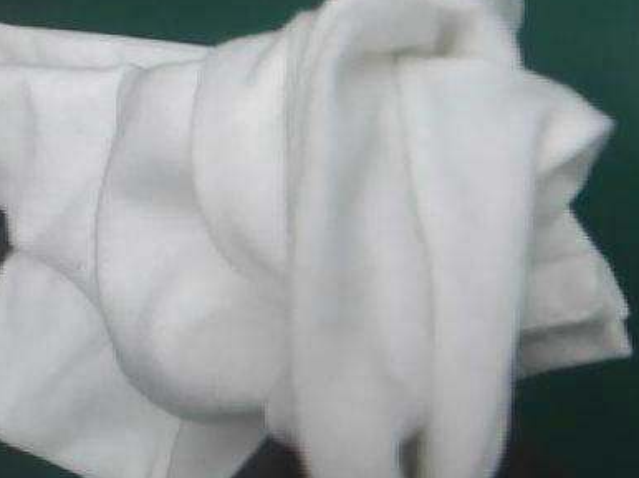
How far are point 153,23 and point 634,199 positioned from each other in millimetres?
164

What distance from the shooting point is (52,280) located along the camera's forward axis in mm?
163

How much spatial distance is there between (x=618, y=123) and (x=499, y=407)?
0.13 meters

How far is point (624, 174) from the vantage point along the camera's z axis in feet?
0.62

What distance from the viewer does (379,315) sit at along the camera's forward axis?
0.280 ft

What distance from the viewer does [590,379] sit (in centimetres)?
19.5

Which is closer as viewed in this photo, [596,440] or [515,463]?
[515,463]

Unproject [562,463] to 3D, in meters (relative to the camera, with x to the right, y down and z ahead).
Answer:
(0.059, 0.054, 0.199)

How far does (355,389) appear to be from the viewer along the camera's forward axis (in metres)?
0.08

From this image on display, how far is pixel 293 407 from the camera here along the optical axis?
0.08 meters

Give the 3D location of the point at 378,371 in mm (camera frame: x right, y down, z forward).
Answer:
(6, 13, 83)

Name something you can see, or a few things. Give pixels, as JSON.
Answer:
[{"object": "T-shirt", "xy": [360, 199]}]

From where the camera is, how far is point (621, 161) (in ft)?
0.62

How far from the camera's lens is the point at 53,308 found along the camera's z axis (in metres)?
0.16

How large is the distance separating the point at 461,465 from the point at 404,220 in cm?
2.6

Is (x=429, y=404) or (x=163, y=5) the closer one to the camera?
(x=429, y=404)

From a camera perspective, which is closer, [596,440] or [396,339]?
[396,339]
